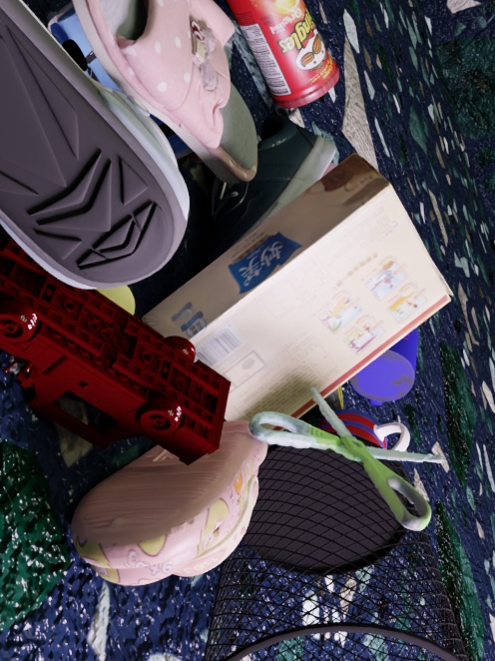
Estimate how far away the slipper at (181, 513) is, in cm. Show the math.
Opposite edges: (85, 561), (268, 446)
Physical span across the line of sight ≈ 14.0 cm
Span in pixels = √((268 − 85)² + (561 − 446)²) = 216 px
Focal length ≈ 920 px
Depth = focal length × physical span ÷ span in pixels = 920 × 14.0 ÷ 216 = 59.6 cm
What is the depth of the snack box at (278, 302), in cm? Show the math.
Opposite edges: (199, 361), (401, 204)
Physical span across the line of sight ≈ 20.1 cm
Span in pixels = √((401 − 199)² + (361 − 204)²) = 256 px
Depth = focal length × physical span ÷ span in pixels = 920 × 20.1 ÷ 256 = 72.2 cm
